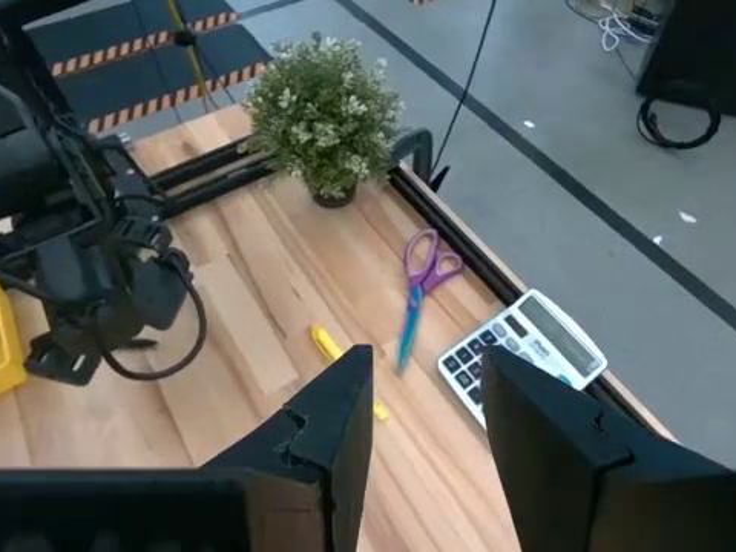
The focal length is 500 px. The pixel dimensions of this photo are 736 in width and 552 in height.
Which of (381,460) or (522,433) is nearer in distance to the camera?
(522,433)

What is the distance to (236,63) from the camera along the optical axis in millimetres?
2363

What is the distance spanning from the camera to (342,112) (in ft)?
1.771

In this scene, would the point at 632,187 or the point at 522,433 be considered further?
the point at 632,187

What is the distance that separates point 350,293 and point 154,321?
0.795 ft

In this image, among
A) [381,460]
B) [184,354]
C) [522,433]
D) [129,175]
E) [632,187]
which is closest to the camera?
[522,433]

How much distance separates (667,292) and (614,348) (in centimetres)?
31.4

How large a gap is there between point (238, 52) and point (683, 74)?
2.002 meters

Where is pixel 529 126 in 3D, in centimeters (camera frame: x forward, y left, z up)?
(210.9, -69.7, 64.2)

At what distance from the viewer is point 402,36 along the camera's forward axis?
100.19 inches

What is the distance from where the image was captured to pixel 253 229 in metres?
0.681

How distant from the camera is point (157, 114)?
84.72 inches

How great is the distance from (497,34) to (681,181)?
122.9cm

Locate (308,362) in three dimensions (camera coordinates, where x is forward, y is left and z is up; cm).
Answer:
(56.6, 6.6, -9.8)

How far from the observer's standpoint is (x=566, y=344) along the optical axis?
52.7 cm

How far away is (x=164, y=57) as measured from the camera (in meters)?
2.388

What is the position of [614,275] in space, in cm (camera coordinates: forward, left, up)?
(165.6, -83.9, 0.2)

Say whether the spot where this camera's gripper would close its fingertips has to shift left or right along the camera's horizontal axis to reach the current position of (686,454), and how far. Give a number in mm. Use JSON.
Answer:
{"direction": "right", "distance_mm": 26}

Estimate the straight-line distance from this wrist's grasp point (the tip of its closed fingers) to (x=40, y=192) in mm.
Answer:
346

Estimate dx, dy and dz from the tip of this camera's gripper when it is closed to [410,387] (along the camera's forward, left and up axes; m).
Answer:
(0.436, -0.033, -0.103)

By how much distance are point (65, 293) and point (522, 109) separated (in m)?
2.177

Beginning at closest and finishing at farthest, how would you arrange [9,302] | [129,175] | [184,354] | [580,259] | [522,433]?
[522,433]
[184,354]
[9,302]
[129,175]
[580,259]

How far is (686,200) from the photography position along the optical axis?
1.846 m

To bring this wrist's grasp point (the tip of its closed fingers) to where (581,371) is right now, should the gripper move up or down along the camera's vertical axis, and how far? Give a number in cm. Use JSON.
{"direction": "down", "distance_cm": 8.1}

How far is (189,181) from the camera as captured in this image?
732 millimetres

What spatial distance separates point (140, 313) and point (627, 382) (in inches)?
56.03

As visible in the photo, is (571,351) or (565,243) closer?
(571,351)
